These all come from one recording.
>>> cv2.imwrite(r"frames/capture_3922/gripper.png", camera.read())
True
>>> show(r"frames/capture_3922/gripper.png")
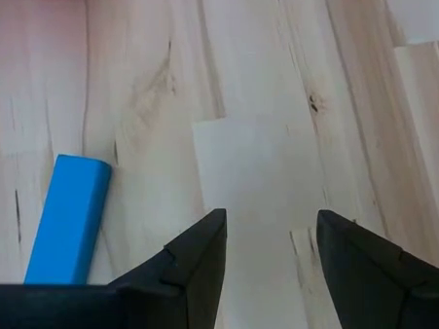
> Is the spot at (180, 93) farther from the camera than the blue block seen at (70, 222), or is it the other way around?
The spot at (180, 93).
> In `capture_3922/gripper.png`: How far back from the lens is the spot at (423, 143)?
Approx. 17.9 centimeters.
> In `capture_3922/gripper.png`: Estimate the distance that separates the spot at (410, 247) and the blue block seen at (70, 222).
Approx. 18.3 centimeters.
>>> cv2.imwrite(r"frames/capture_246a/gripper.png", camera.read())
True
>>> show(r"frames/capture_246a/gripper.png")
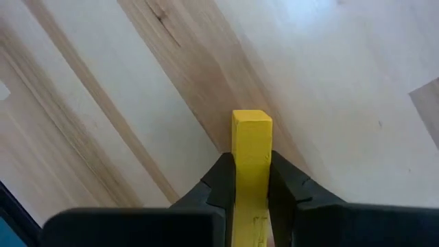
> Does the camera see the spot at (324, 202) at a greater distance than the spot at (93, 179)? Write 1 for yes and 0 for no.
0
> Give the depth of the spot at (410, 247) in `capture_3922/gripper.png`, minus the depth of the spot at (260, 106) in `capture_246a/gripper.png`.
5.9 centimeters.
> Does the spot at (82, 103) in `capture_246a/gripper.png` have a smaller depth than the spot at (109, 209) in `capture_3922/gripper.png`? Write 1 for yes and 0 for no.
1
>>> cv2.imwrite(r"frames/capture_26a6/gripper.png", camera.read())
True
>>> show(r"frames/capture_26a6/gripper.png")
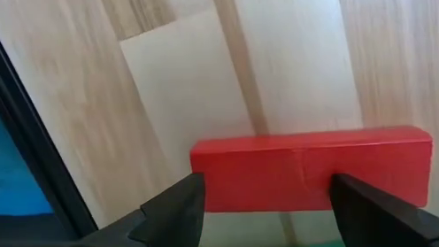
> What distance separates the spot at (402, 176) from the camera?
Approx. 9.6 centimeters.
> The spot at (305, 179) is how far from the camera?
Approx. 10.5 centimeters.
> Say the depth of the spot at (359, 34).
Approx. 9.8 centimeters.
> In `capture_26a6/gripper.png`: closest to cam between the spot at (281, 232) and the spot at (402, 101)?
The spot at (402, 101).
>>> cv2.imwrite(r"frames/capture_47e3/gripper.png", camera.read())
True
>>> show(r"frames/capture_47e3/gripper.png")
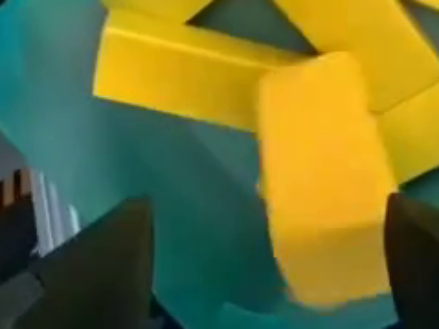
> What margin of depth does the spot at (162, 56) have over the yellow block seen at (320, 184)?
Approx. 3.4 centimeters.
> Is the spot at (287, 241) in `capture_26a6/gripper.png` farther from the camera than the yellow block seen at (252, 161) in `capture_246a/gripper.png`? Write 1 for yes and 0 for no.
1
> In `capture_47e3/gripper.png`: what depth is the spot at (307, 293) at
Approx. 13.5 centimeters.
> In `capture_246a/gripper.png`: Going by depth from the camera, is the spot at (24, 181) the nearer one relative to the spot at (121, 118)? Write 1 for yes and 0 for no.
0
